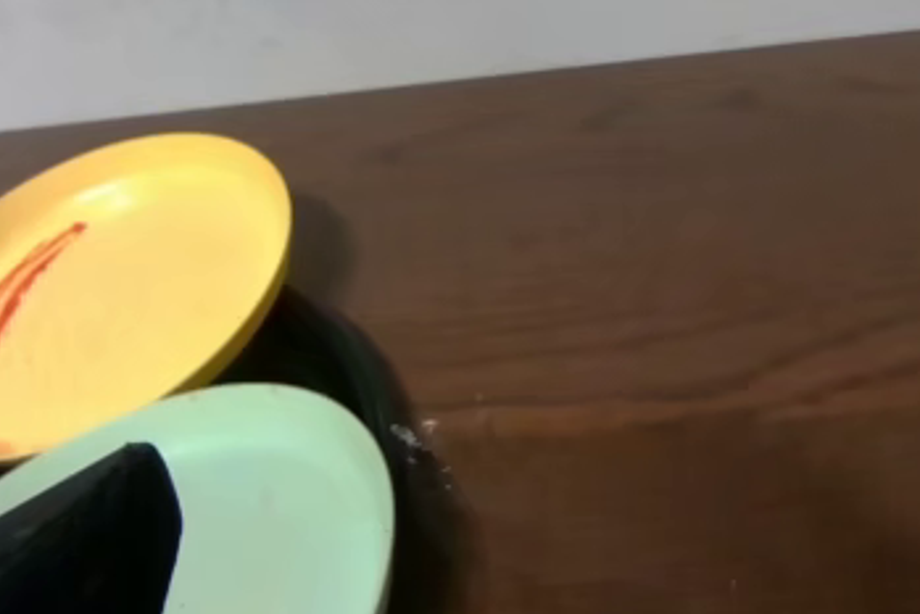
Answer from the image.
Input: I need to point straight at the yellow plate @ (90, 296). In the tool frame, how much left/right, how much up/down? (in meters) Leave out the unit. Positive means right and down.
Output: [-0.224, 0.138]
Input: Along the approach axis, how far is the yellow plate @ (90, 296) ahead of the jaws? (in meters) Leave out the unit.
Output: 0.262
